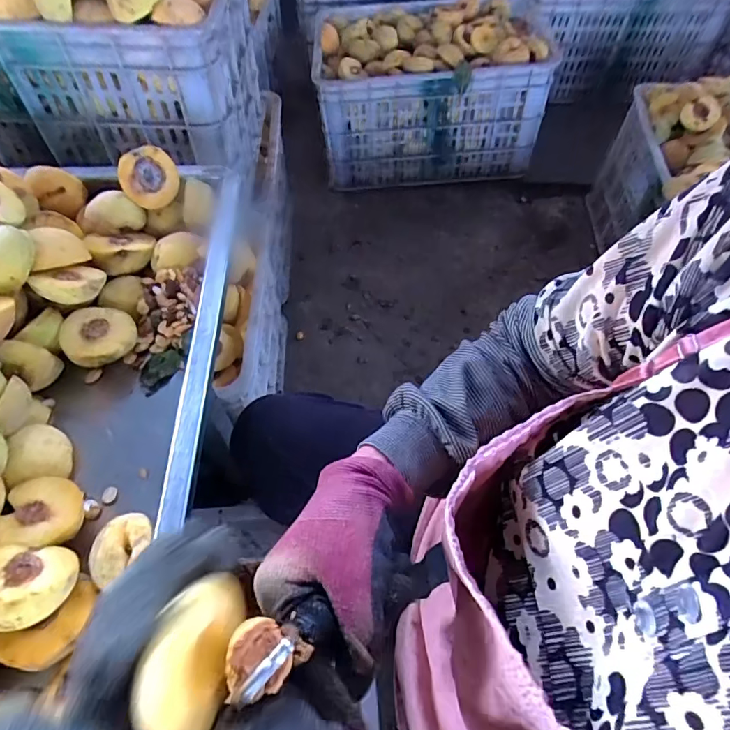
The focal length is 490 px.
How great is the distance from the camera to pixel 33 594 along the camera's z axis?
320 millimetres

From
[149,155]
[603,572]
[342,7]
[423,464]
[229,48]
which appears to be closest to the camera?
[603,572]

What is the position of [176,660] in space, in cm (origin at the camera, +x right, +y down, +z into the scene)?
(-7.3, 11.5, 18.6)

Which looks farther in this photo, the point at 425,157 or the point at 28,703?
the point at 425,157

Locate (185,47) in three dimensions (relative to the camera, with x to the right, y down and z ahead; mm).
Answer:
(-207, -367, 567)

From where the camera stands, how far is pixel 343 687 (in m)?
0.247

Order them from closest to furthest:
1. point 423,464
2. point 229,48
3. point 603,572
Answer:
point 603,572 < point 423,464 < point 229,48

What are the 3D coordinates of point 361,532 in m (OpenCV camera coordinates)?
(-0.002, 0.094, 0.270)

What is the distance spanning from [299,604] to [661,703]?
16.2 cm

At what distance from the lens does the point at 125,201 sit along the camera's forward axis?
543 mm

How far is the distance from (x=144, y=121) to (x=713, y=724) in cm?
77.3

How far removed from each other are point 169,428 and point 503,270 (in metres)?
0.866

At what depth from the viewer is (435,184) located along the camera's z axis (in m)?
1.250

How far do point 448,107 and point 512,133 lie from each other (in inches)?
7.17

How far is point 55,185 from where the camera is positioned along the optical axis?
1.817 ft

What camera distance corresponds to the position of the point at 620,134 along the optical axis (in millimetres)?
1103

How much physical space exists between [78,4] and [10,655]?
2.104ft

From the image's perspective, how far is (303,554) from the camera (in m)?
0.263

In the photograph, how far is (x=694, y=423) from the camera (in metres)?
0.203

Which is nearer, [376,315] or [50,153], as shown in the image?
[50,153]

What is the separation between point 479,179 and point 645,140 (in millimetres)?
375

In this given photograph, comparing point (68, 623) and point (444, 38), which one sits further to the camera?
point (444, 38)

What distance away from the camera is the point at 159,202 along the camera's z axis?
0.563 metres
